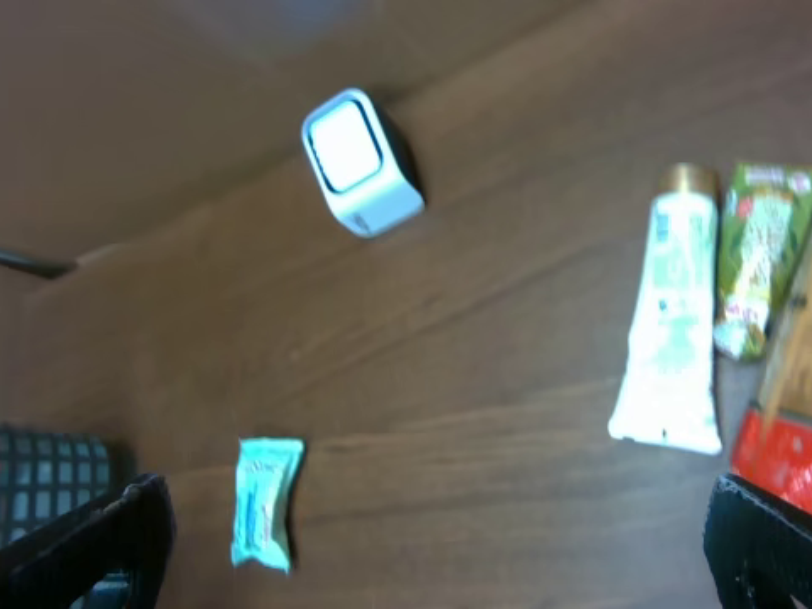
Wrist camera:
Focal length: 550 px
Based on the photo, the length of the green packet seen at [770, 203] is estimated at 13.8cm.
Of the green packet seen at [770, 203] and the teal packet seen at [269, 455], the one farther from the camera is the teal packet.
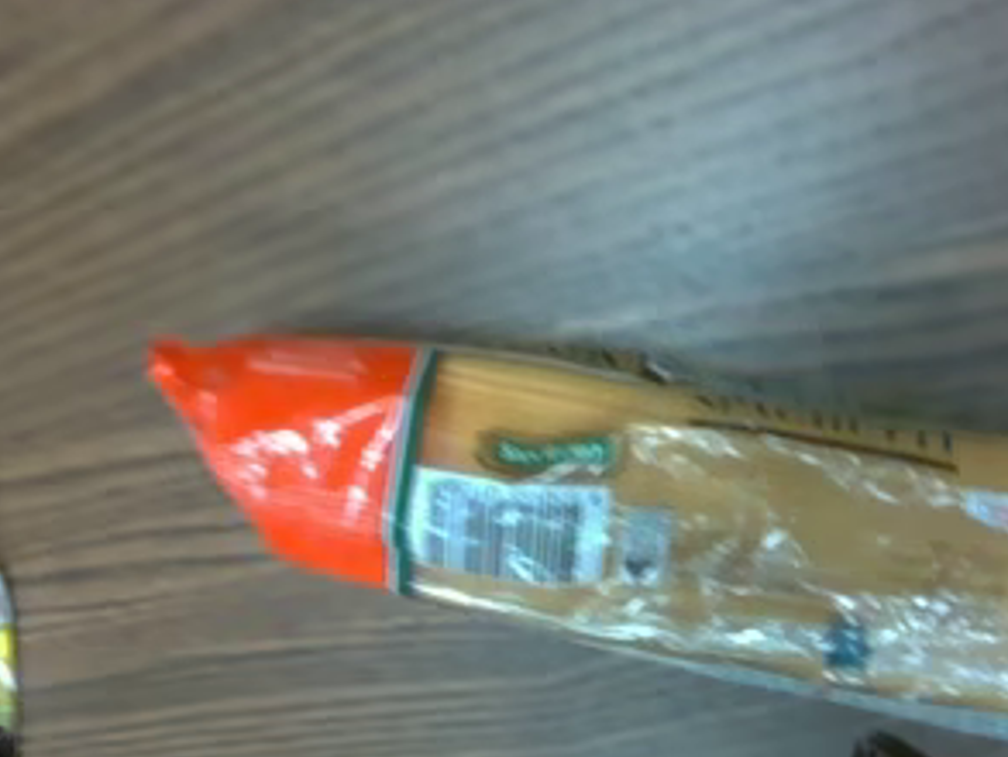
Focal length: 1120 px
Based on the photo, the length of the barcode seen at [517, 531] is estimated at 4.3cm.
